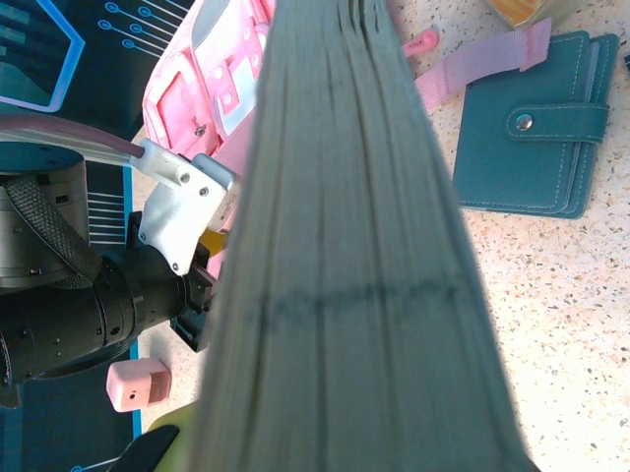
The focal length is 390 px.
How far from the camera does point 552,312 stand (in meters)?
0.229

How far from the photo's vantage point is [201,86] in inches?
17.75

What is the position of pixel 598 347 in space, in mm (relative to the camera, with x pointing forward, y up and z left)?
(211, -60, -157)

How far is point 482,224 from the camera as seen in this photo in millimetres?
263

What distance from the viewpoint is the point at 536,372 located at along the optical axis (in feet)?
0.764

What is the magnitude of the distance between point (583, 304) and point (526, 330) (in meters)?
0.036

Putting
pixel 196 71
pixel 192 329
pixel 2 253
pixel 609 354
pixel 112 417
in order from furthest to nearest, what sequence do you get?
pixel 112 417 → pixel 196 71 → pixel 192 329 → pixel 609 354 → pixel 2 253

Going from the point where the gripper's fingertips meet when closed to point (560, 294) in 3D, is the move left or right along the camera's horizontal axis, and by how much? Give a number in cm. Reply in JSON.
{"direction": "right", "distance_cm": 14.3}

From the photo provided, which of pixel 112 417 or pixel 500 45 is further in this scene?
pixel 112 417

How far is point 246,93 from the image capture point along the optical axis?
382 millimetres

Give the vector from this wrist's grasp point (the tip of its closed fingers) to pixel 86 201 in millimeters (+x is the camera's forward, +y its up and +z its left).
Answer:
(109, 55, 123)

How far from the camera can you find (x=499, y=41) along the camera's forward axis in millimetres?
241

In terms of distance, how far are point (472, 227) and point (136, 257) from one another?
0.229 meters

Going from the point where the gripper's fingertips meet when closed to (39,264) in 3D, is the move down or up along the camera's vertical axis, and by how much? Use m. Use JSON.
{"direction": "up", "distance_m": 0.023}

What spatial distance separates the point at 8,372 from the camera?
7.49 inches

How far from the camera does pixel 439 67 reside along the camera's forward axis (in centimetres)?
28.9

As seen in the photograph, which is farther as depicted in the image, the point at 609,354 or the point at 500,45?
the point at 500,45

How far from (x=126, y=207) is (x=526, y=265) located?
0.842 meters

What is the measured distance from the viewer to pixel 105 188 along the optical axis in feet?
2.825

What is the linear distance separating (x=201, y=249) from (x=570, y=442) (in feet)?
0.838

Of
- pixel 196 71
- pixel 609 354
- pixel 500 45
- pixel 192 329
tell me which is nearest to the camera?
pixel 609 354

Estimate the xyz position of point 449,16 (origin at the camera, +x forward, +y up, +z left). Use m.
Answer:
(0.291, 0.171, -0.101)

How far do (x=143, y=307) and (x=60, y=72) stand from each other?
2.022ft

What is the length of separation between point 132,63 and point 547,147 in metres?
0.670

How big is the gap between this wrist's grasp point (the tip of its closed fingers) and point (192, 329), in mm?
210

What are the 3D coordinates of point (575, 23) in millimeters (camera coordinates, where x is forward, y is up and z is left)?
(229, 130, -156)

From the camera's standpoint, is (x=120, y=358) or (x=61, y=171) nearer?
(x=61, y=171)
